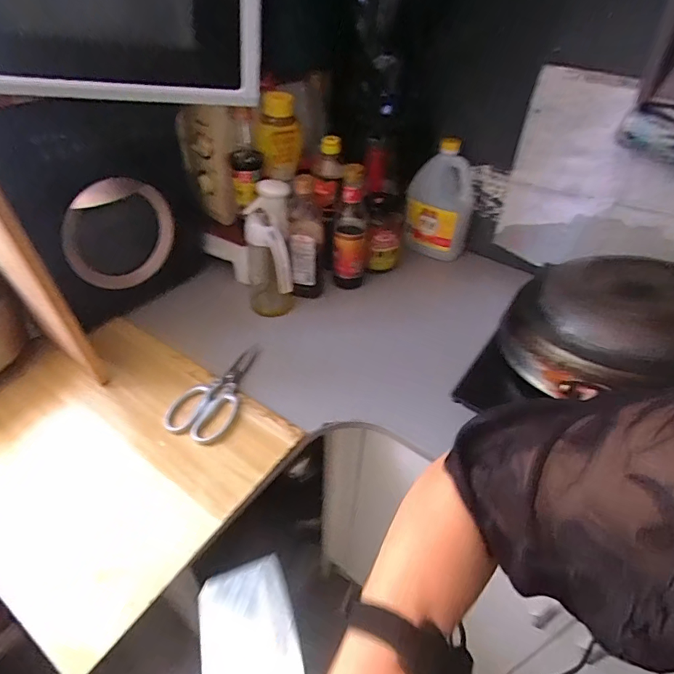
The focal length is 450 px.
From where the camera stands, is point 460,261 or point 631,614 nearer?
point 631,614

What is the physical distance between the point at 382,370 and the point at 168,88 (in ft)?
1.89

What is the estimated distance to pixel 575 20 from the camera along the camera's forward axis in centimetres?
64.7

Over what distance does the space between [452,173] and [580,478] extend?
2.696 feet

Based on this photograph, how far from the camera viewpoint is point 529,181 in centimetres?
89.3

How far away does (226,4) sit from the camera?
0.58 m

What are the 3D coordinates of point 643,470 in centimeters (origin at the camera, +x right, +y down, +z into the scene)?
(14.3, 6.2, 20.8)

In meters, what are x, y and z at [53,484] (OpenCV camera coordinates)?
(-0.389, 0.202, 0.614)

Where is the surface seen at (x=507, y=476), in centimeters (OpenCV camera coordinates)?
(11.4, 9.4, 30.0)

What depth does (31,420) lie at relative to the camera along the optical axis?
678 millimetres

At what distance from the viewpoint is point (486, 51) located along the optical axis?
83.1 centimetres

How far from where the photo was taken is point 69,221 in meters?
0.72

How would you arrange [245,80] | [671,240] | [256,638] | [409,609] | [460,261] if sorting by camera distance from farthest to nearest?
[460,261]
[671,240]
[245,80]
[256,638]
[409,609]

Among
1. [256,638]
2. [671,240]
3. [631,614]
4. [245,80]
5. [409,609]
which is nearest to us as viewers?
[631,614]

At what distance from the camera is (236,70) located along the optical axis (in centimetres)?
62.9

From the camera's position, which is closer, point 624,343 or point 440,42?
point 624,343

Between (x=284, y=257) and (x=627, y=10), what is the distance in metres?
0.59

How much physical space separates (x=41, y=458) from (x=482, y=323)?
769 mm

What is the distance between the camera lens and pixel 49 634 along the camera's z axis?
18.88 inches

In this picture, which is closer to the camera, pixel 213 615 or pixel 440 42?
pixel 213 615

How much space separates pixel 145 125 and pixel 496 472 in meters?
0.77

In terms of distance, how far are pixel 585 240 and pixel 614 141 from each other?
187mm

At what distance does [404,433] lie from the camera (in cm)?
80.2
